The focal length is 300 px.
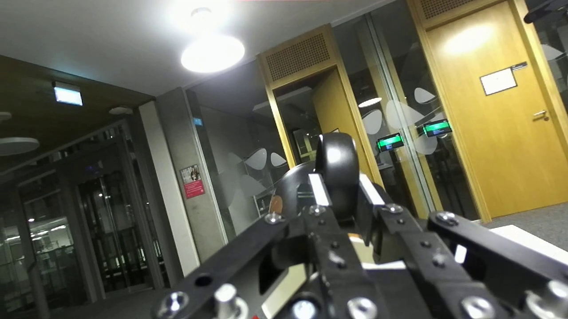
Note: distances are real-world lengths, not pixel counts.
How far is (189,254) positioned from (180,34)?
9.595ft

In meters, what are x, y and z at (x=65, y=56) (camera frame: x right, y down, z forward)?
(-2.073, -0.990, 2.938)

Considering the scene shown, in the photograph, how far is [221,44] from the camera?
112.39 inches

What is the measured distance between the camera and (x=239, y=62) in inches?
160.96

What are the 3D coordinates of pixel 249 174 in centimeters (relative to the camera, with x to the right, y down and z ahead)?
(-44.5, 23.0, 446.0)

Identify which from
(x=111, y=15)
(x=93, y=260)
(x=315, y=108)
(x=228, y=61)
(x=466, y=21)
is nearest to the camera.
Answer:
(x=111, y=15)

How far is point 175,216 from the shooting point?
14.413 feet

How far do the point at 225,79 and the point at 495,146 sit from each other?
3.524 metres

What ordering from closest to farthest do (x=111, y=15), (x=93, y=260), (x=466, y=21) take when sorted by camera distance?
1. (x=111, y=15)
2. (x=466, y=21)
3. (x=93, y=260)

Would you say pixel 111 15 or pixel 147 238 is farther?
pixel 147 238

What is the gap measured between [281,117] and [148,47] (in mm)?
1705

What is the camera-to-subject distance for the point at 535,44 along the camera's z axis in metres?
3.271

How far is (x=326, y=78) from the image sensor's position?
406.7cm

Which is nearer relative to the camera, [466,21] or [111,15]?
[111,15]

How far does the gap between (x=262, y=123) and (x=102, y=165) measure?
111.79 inches

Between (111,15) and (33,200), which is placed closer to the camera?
(111,15)

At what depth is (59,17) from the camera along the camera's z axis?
2.435 meters

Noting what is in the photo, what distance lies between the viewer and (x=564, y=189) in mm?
3216

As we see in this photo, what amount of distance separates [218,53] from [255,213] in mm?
3124

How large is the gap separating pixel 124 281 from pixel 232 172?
257.4cm

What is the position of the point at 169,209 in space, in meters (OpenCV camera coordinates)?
(-1.594, 0.731, 4.414)

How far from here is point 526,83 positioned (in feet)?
10.895

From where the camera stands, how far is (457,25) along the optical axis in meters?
3.504
